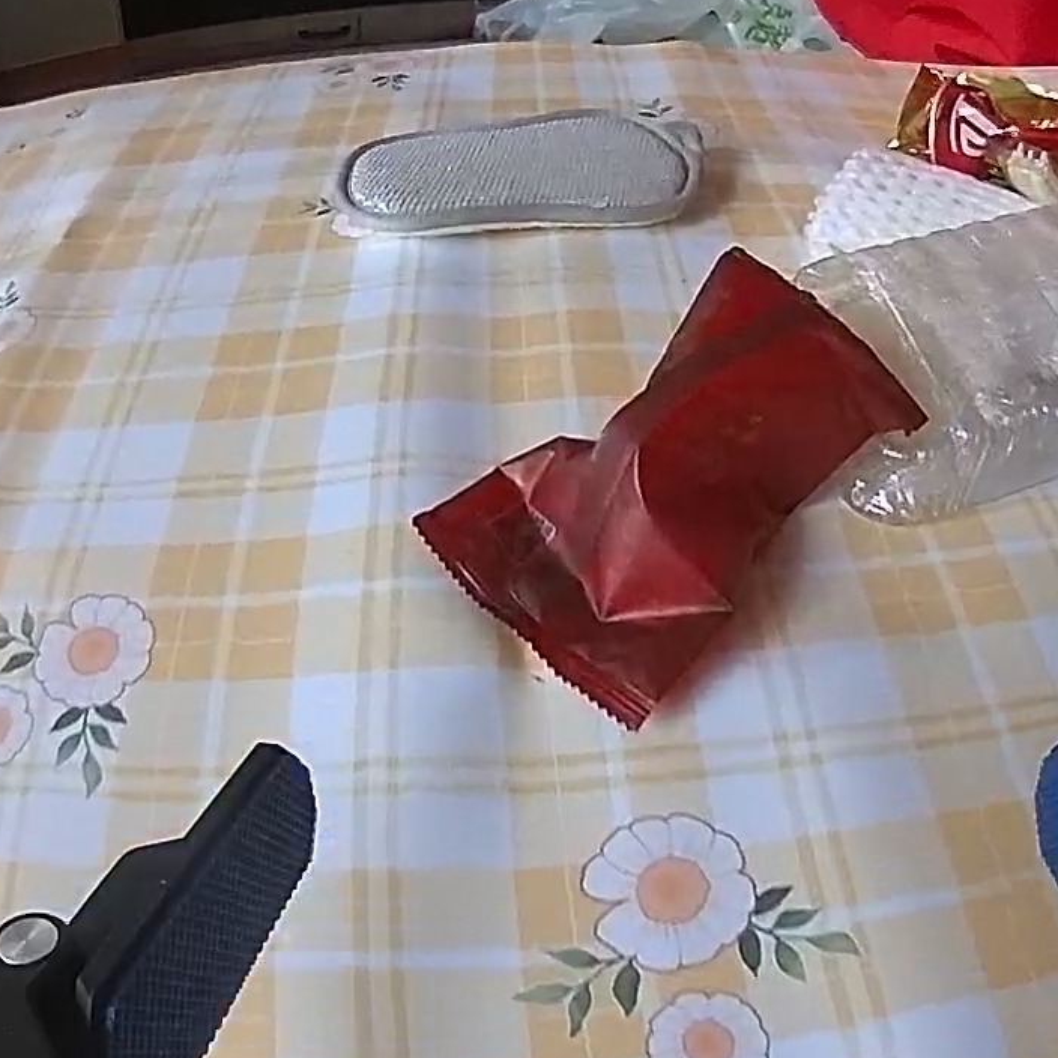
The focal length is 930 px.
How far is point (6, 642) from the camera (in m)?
0.217
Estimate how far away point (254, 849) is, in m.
0.090
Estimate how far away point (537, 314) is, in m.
0.338
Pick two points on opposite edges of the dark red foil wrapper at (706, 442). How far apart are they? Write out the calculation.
Actual size ~ 12.7 cm
Edge pixels: (516, 633), (834, 315)
Size in pixels = sqrt((834 - 516)**2 + (633 - 315)**2) = 450 px
